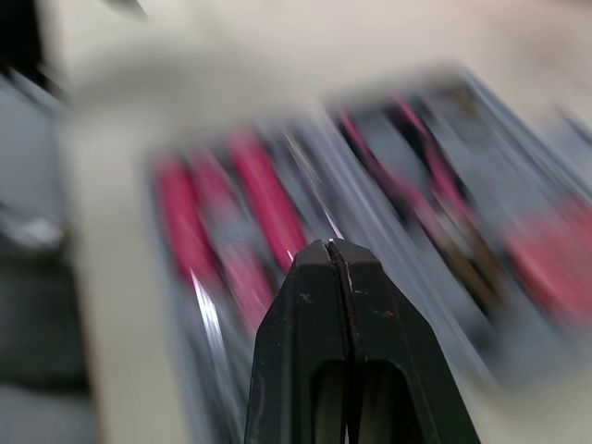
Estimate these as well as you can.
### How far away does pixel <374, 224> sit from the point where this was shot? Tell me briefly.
Maybe 20.1 centimeters.

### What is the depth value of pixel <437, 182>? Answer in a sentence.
I'd estimate 21.3 centimeters.

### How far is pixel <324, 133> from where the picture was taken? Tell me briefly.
Maybe 24.2 centimeters.

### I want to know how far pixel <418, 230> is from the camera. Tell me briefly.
Close to 19.8 centimeters.

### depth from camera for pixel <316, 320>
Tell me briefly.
Depth: 6.2 centimeters.

